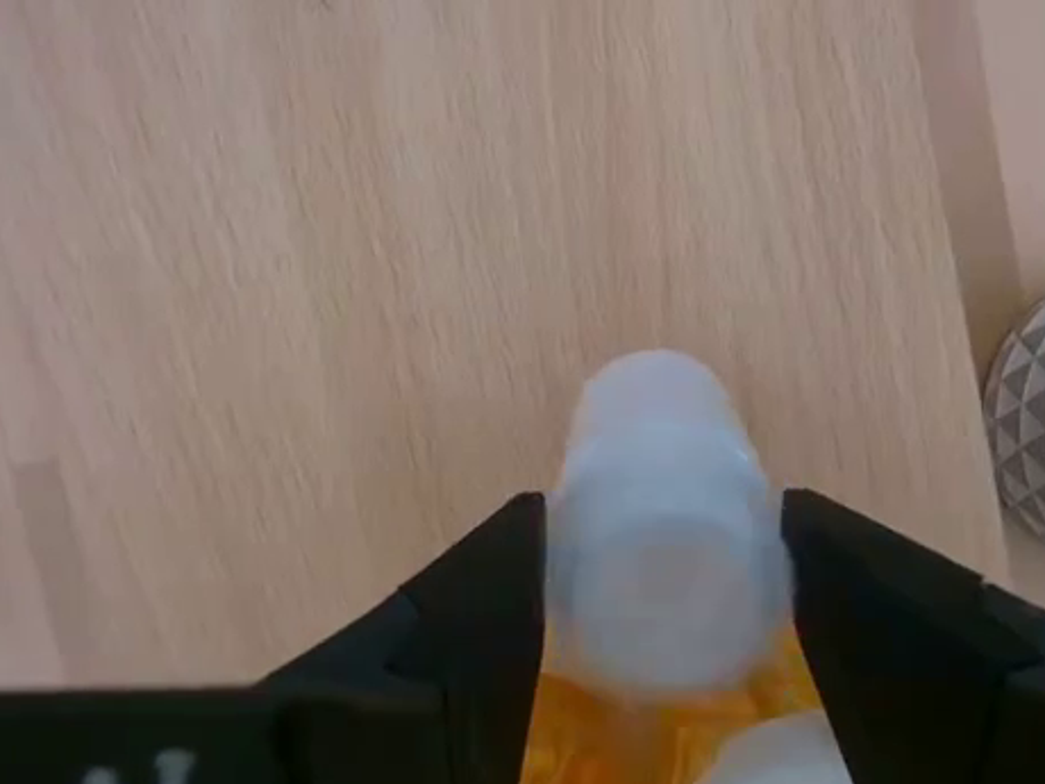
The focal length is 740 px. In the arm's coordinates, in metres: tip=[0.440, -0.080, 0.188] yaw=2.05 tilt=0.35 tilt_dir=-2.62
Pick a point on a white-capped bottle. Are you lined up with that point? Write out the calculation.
White-capped bottle: pixel (659, 535)
Where the gripper would land: (670, 534)
Offset right in the picture ≈ -0.003 m
Offset up in the picture ≈ 0.003 m
Picture right, in the arm's axes = (cos(yaw), sin(yaw)) = (cos(2.05), sin(2.05)) = (-0.461, 0.887)
Picture up, in the arm's axes = (-sin(yaw), cos(yaw)) = (-0.887, -0.461)
Move = offset right · picture right + offset up · picture up = -0.003 · (-0.461, 0.887) + 0.003 · (-0.887, -0.461) = (-0.001, -0.004) m
New position = tip + move = (0.440, -0.080) + (-0.001, -0.004) = (0.439, -0.084) m
Length of the move = √((-0.001)² + (-0.004)²) = 0.004 m
Lined up (within 0.02 m)? 0.004 < 0.02, so yes
